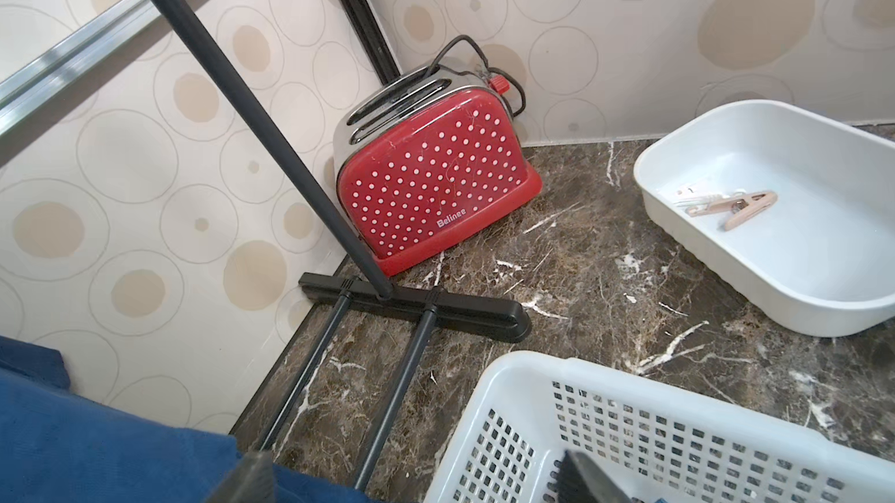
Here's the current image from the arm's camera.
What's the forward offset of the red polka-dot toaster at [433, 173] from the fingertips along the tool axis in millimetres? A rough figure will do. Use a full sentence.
Measured along the approach axis, the fingertips are short of the red polka-dot toaster at [433, 173] by 435 mm.
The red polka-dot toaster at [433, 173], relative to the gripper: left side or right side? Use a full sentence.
For alignment with the red polka-dot toaster at [433, 173], the direction of travel is right.
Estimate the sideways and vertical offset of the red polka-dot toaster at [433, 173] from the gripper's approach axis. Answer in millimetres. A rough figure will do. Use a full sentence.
The alignment correction needed for the red polka-dot toaster at [433, 173] in the gripper frame is 23 mm right and 57 mm down.
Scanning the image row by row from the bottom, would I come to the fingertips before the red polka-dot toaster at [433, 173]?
Yes.
